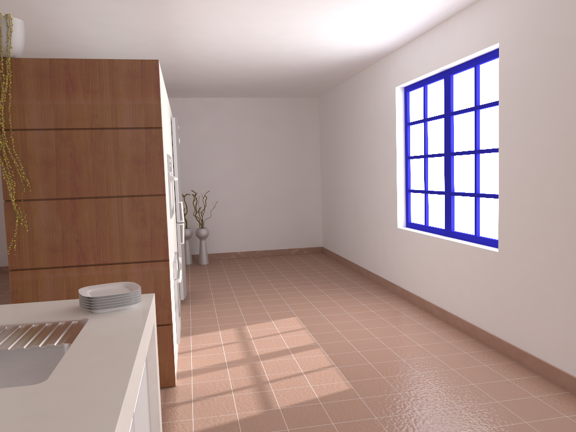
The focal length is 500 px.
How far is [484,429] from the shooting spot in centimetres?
249

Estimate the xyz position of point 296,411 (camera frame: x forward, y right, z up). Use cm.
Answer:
(274, 5, -107)

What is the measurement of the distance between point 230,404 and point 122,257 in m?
1.07

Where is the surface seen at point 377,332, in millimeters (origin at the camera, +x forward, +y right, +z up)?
(4032, 721, -943)

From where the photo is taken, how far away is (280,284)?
5.88 m

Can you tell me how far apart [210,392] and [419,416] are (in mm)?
1230

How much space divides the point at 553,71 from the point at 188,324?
3389 millimetres

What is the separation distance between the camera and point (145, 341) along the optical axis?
168cm

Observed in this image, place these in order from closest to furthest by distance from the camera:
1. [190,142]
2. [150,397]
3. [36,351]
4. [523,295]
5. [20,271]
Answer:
[36,351] → [150,397] → [20,271] → [523,295] → [190,142]

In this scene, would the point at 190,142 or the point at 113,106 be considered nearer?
the point at 113,106

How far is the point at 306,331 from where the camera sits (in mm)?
4118

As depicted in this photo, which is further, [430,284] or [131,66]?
[430,284]

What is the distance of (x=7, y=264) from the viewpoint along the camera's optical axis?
7.23 meters

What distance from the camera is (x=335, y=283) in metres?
5.85

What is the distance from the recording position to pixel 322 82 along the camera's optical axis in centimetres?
666

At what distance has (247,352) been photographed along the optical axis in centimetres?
367

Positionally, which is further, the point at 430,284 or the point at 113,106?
the point at 430,284

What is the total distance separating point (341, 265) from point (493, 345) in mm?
3500

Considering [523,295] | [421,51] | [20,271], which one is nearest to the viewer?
[20,271]

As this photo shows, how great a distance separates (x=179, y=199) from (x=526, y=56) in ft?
10.9

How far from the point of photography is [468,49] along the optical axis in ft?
12.3

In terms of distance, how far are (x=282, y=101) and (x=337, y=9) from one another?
421cm

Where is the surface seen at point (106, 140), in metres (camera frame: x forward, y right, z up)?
(2.92, -1.07, 0.44)
